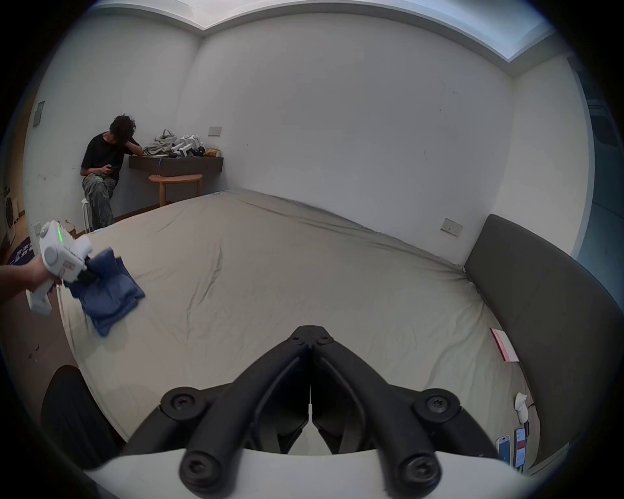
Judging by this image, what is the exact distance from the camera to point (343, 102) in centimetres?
103.2

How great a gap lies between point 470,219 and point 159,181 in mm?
2260

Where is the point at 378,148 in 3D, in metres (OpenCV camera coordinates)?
(0.457, -0.704, 1.102)

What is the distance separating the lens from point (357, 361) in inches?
2.76

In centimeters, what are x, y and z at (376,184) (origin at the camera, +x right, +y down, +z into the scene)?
(45.4, -46.4, 120.5)

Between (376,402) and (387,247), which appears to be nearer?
(376,402)

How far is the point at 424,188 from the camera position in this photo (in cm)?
110.4

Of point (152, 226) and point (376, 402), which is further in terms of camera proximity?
point (152, 226)

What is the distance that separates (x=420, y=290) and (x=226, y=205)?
1.179 metres

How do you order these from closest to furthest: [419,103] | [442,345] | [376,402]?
[376,402], [442,345], [419,103]

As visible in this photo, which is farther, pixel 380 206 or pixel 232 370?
pixel 380 206

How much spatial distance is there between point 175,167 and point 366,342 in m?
1.578

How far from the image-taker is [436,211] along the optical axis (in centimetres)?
112.8

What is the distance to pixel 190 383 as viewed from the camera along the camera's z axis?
23.2cm

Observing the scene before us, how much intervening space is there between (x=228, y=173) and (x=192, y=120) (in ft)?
2.898

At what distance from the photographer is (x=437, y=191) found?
1076 millimetres

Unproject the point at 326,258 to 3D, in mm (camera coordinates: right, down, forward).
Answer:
(60, 35, 783)

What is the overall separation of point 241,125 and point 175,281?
1.488 meters

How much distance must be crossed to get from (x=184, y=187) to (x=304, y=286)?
132.6 cm

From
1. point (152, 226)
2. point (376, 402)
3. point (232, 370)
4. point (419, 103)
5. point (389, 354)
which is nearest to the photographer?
point (376, 402)

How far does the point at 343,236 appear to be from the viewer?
1.060 m

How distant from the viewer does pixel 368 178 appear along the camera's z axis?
120.6 centimetres

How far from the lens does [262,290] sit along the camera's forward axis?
0.517 meters
